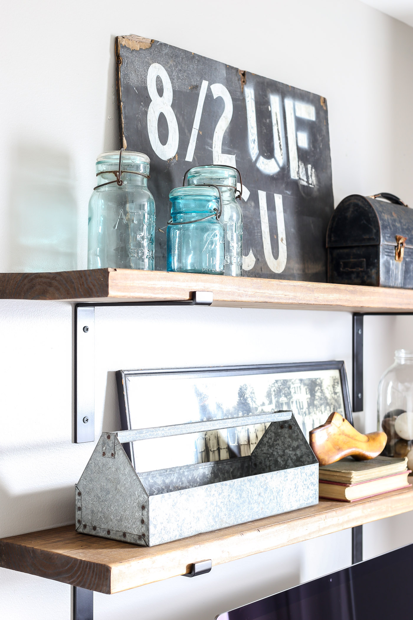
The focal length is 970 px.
the weathered metal sign measured width = 55 cm
the clear glass jar with wire bail at (122, 213) breadth = 10 cm
the glass jar lid at (121, 165) actual length = 8 cm
the clear glass jar with wire bail at (122, 213) longest dimension = 18 cm
lens-to-glass jar lid at (121, 165) distance = 147 cm
measured distance the wooden shoe last at (343, 441) to the framed black and white photograph at (222, 404) = 23 cm
estimated depth of the framed black and white photograph = 171 cm
the weathered metal sign camera depth = 175 cm
